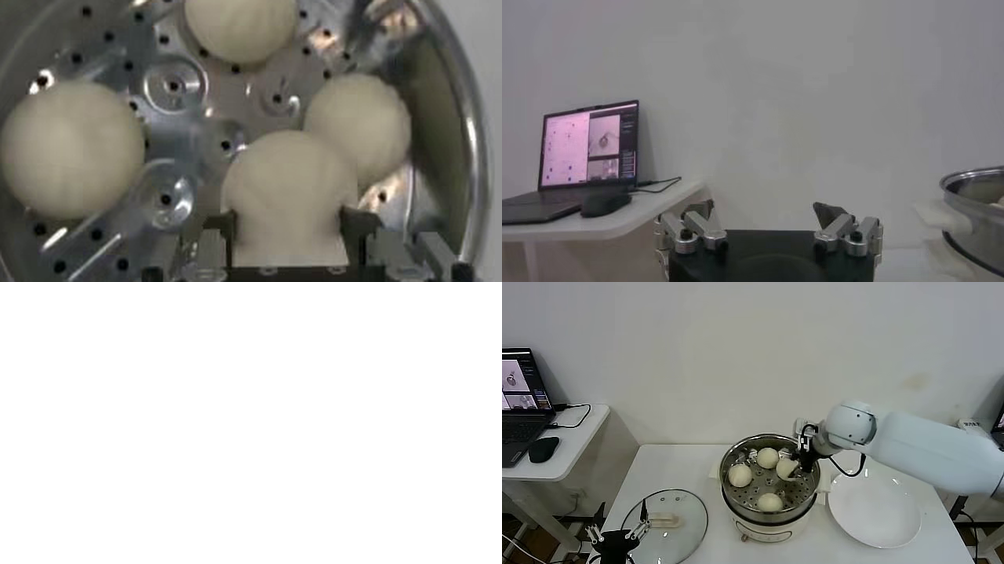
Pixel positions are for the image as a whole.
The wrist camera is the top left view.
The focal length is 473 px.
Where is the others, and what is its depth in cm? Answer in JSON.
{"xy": [72, 146], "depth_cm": 23.0}
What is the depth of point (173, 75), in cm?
30.3
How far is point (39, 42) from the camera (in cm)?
28.3
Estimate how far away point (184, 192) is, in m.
0.283
